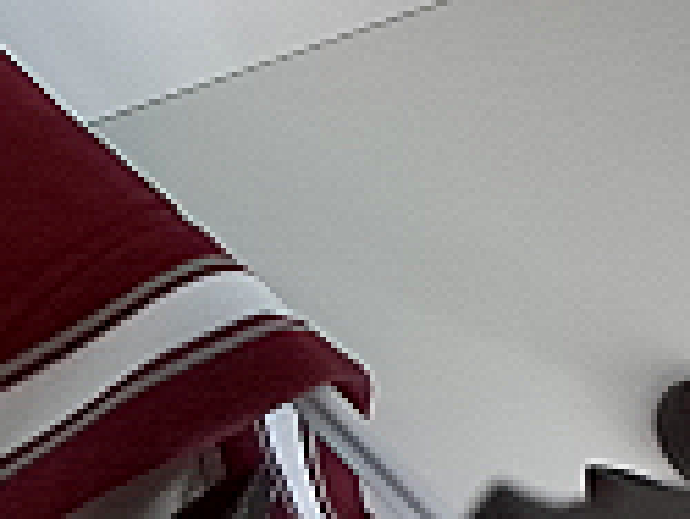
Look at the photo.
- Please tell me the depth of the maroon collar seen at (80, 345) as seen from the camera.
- Maybe 10.7 centimetres.
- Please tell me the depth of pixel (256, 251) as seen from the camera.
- Maybe 22.9 centimetres.
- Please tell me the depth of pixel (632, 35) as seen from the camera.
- Maybe 28.3 centimetres.
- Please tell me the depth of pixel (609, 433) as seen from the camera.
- Maybe 19.5 centimetres.
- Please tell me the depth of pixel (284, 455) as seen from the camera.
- Maybe 14.2 centimetres.
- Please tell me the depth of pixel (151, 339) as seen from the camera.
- Maybe 10.8 centimetres.
